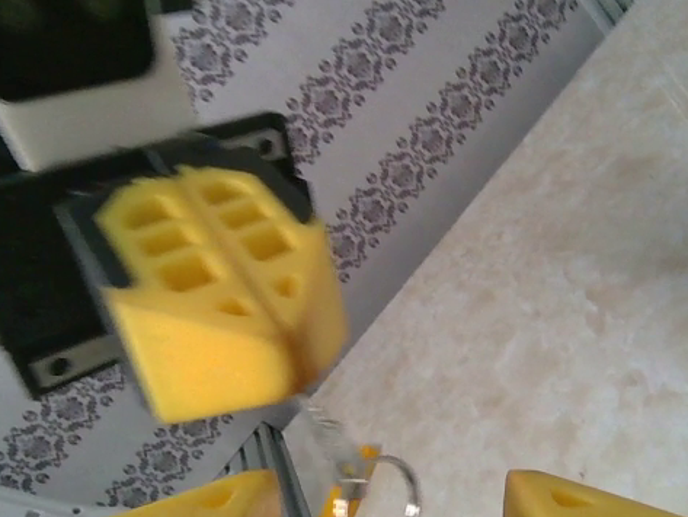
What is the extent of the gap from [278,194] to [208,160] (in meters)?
0.025

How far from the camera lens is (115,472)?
719 millimetres

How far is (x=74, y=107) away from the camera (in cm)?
15.3

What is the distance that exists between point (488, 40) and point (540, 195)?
26.6 cm

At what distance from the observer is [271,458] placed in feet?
2.162

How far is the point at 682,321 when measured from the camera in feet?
1.146

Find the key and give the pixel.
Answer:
(335,444)

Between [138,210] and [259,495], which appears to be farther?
[138,210]

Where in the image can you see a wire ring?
(408, 507)

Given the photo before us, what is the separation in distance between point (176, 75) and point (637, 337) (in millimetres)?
334

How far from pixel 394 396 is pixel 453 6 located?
48.7 cm

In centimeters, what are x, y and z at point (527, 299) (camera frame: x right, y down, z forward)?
(16.1, 3.6, 49.0)

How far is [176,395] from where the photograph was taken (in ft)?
0.398

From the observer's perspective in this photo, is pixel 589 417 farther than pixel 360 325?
No

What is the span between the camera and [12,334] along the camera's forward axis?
0.162 meters

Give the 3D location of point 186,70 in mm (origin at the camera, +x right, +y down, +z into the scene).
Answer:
(-173, -207, 656)

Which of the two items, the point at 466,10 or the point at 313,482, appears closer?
the point at 313,482

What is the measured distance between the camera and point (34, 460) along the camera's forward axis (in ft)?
2.272

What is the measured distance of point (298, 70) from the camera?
687 millimetres
